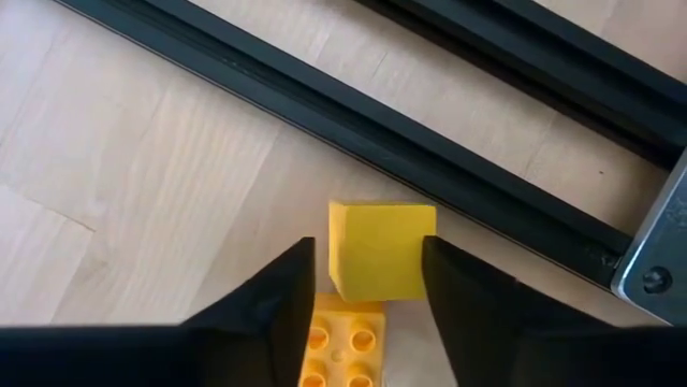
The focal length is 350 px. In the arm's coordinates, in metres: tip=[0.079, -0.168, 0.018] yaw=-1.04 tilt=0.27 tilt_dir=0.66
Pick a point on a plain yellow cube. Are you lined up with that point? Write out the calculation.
Plain yellow cube: at (382, 253)
Spot straight below the gripper: (378, 253)
Gap right in the picture: about 0.001 m
Gap up in the picture: about 0.002 m
Picture right, in the arm's axes = (cos(yaw), sin(yaw)) = (cos(-1.04), sin(-1.04)) = (0.506, -0.862)
Picture up, in the arm's axes = (-sin(yaw), cos(yaw)) = (0.862, 0.506)
Move = gap right * picture right + gap up * picture up = 0.001 * (0.506, -0.862) + 0.002 * (0.862, 0.506) = (0.002, 0.000) m
Target = tip + move = (0.079, -0.168) + (0.002, 0.000) = (0.081, -0.168) m
Length of the move = sqrt(0.002^2 + 0.000^2) = 0.002 m
Lined up (within 0.02 m)? 0.002 < 0.02, so yes
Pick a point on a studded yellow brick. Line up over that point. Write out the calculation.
Studded yellow brick: at (342, 339)
Spot straight below the gripper: (378, 253)
Gap right in the picture: about -0.012 m
Gap up in the picture: about -0.034 m
Picture right, in the arm's axes = (cos(yaw), sin(yaw)) = (cos(-1.04), sin(-1.04)) = (0.506, -0.862)
Picture up, in the arm's axes = (-sin(yaw), cos(yaw)) = (0.862, 0.506)
Move = gap right * picture right + gap up * picture up = -0.012 * (0.506, -0.862) + (-0.034) * (0.862, 0.506) = (-0.035, -0.007) m
Target = tip + move = (0.079, -0.168) + (-0.035, -0.007) = (0.044, -0.175) m
Length of the move = sqrt((-0.035)^2 + (-0.007)^2) = 0.036 m
Lined up to begin with (within 0.02 m)? 0.036 >= 0.02, so no
